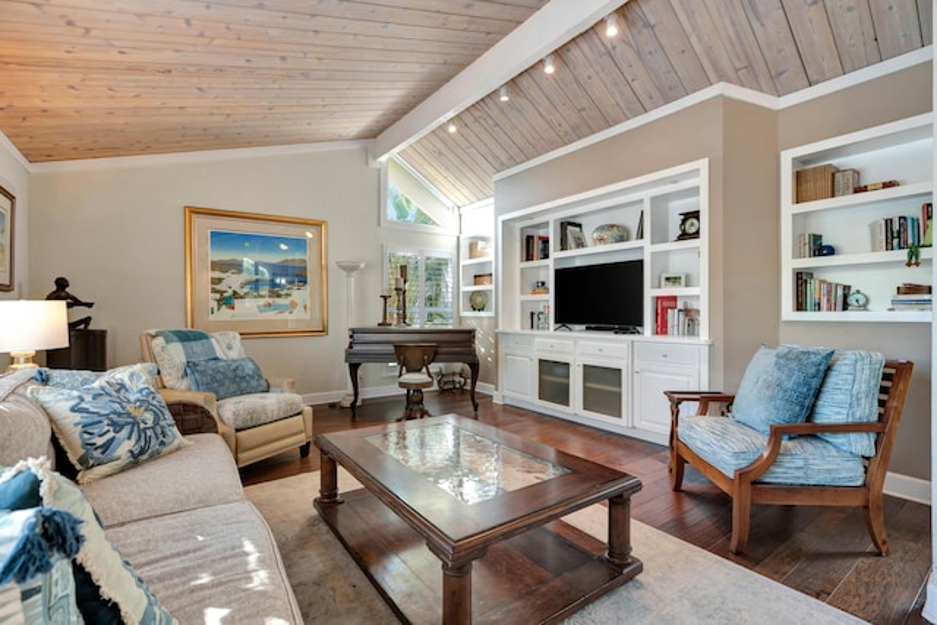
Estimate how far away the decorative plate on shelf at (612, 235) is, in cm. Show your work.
Endpoints: (591, 236), (628, 231)
Actual size ≈ 35.9 cm
Size in pixels = √((628 - 591)² + (236 - 231)²) = 37 px
Focal length ≈ 450 px
Distance = focal length × actual size / size in pixels = 450 × 35.9 / 37 = 436.6 cm
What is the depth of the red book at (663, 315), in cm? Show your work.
Endpoints: (665, 295), (665, 335)
Actual size ≈ 33.5 cm
Size in pixels = 335 - 295 = 40 px
Distance = focal length × actual size / size in pixels = 450 × 33.5 / 40 = 376.9 cm
